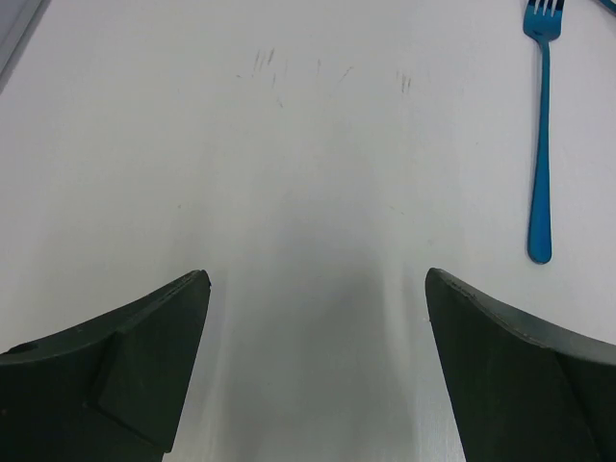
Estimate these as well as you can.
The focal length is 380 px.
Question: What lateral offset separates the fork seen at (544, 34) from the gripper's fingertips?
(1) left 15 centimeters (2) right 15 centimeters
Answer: (2)

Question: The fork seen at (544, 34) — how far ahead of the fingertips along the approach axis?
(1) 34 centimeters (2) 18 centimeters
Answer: (2)

